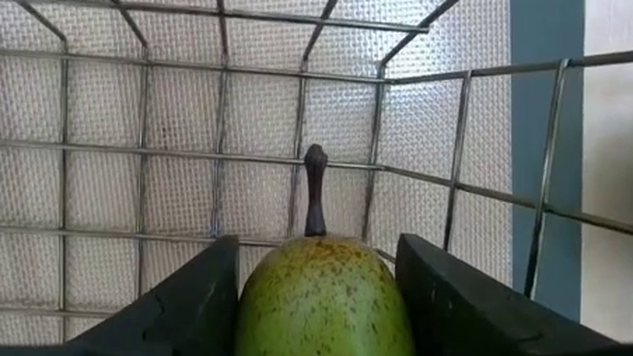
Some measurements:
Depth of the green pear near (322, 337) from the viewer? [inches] 3.1in.
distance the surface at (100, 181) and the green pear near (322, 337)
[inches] 4.4in.
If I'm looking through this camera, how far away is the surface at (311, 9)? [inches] 6.1in.
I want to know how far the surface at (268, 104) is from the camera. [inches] 6.3in.
